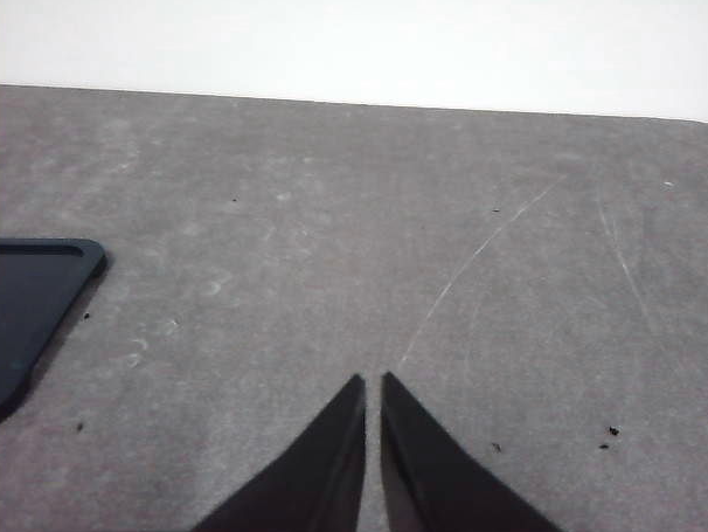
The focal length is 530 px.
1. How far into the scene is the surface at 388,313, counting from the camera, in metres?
~0.338 metres.
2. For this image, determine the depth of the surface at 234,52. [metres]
~0.677 metres.
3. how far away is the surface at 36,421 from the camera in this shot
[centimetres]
~25.6 centimetres.
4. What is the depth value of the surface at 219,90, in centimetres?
~70.2 centimetres.
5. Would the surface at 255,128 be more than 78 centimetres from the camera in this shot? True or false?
False.
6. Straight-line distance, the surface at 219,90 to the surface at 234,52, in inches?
~2.1 inches.
